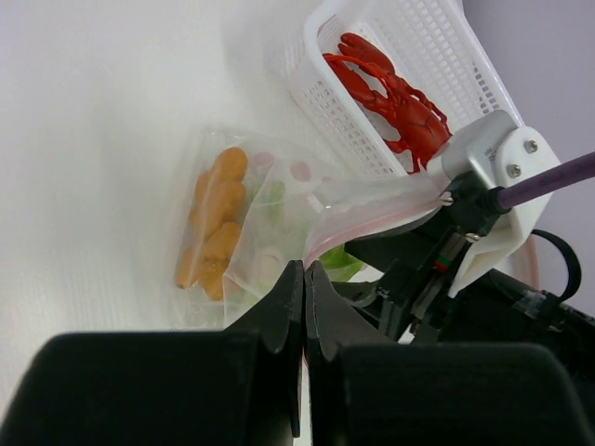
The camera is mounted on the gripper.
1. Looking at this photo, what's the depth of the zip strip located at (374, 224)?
approximately 17.2 centimeters
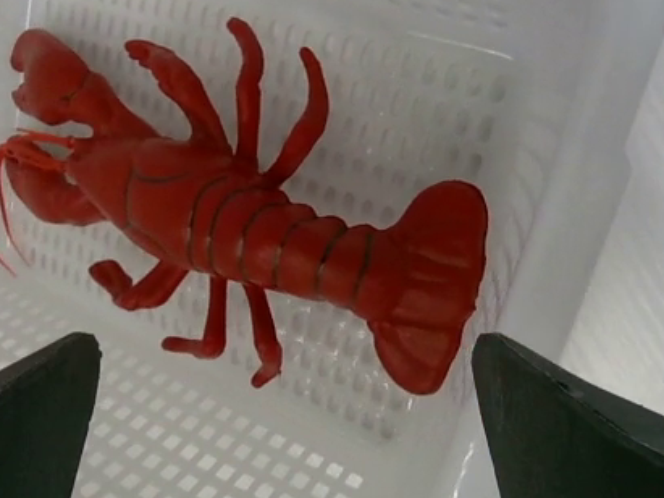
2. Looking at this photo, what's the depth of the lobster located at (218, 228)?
approximately 23.3 centimeters
